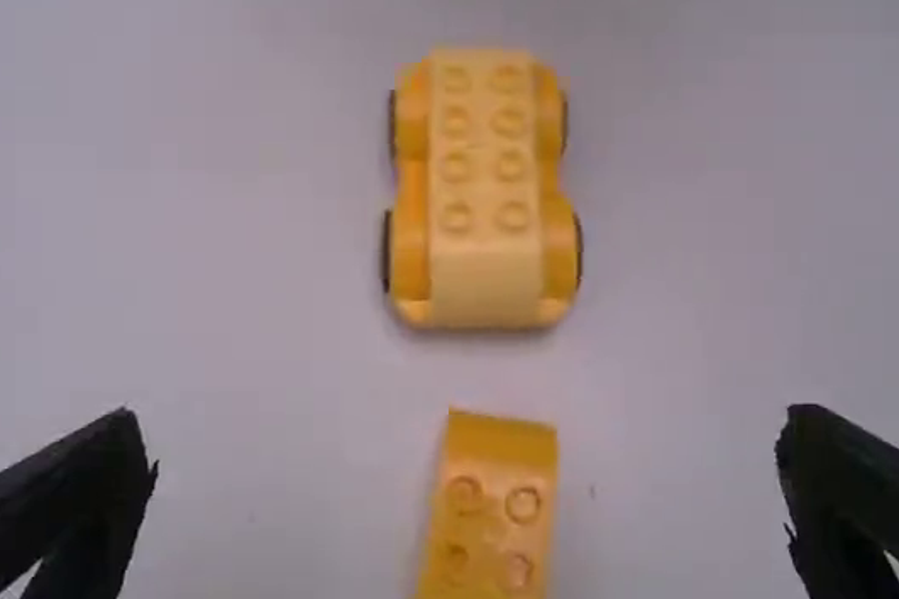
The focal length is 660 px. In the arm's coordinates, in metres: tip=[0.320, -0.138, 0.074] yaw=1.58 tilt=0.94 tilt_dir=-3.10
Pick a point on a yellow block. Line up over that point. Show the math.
Yellow block: at (491, 520)
Going straight down, the gripper lands at: (481, 492)
Error right in the picture ≈ 0.002 m
Error up in the picture ≈ -0.007 m
Picture right, in the arm's axes = (cos(yaw), sin(yaw)) = (cos(1.58), sin(1.58)) = (-0.009, 1.000)
Picture up, in the arm's axes = (-sin(yaw), cos(yaw)) = (-1.000, -0.009)
Move = error right × picture right + error up × picture up = 0.002 × (-0.009, 1.000) + (-0.007) × (-1.000, -0.009) = (0.007, 0.002) m
Target = tip + move = (0.320, -0.138) + (0.007, 0.002) = (0.327, -0.136) m
Distance to move = √(0.007² + 0.002²) = 0.007 m
Lined up to begin with (within 0.02 m)? 0.007 < 0.02, so yes
